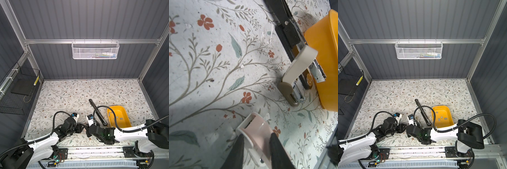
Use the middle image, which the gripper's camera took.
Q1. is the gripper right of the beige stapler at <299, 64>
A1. No.

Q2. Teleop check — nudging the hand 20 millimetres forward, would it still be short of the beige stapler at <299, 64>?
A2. Yes.

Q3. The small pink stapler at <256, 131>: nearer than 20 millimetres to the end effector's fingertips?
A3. Yes.

